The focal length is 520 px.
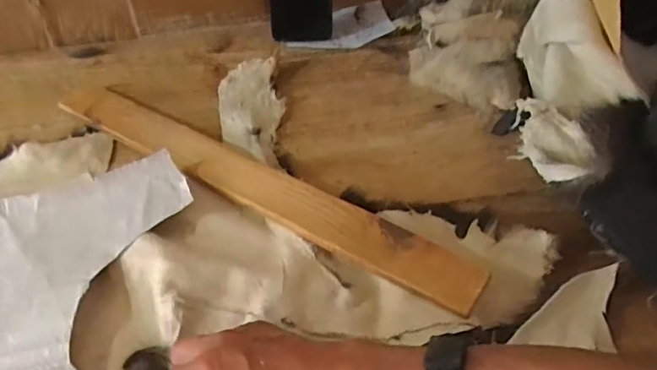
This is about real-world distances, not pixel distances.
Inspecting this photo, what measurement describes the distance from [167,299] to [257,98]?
0.864 ft

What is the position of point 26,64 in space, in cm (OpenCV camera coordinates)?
(-36.5, -14.6, 63.5)

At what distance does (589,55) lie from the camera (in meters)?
0.50

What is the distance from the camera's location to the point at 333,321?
415mm

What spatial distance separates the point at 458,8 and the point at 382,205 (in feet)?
0.99

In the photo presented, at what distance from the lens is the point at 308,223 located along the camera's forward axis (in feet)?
1.48

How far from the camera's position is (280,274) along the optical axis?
1.394 ft

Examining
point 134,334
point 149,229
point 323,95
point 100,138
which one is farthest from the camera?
point 323,95

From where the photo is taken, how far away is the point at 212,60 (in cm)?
64.5

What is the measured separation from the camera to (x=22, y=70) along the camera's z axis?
628mm

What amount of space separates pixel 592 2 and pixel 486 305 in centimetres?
30.5

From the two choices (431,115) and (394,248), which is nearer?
(394,248)

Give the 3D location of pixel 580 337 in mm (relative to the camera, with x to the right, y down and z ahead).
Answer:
(190, 115, 396)

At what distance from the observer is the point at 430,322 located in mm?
394

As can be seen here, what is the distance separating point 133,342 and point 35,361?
6.6 cm

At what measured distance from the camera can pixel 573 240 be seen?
46.1 centimetres

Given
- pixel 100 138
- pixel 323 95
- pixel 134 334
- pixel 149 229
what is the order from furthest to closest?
pixel 323 95
pixel 100 138
pixel 149 229
pixel 134 334

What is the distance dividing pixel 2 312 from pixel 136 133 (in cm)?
20.6

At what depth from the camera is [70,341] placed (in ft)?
1.26

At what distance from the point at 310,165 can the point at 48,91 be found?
32.2 centimetres

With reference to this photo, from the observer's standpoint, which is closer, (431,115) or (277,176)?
(277,176)

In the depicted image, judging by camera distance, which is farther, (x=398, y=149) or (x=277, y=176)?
(x=398, y=149)

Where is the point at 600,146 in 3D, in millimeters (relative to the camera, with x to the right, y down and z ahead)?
(217, -31, 418)
